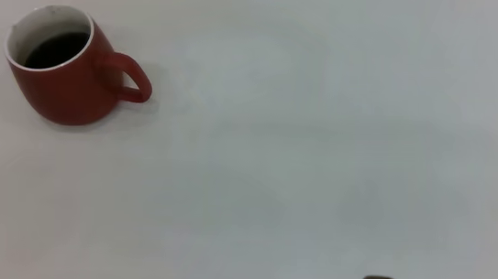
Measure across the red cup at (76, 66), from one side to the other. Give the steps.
Real size ≈ 10.1 cm
Edges: (34, 108), (105, 38)
Apparent size = √((105 − 34)² + (108 − 38)²) = 100 px
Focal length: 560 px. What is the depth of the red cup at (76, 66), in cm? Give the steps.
Depth = focal length × real size ÷ apparent size = 560 × 10.1 ÷ 100 = 56.6 cm
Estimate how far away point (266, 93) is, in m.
0.59
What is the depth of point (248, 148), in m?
0.56
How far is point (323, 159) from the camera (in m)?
0.55
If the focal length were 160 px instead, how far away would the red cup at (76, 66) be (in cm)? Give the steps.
Depth = focal length × real size ÷ apparent size = 160 × 10.1 ÷ 100 = 16.2 cm
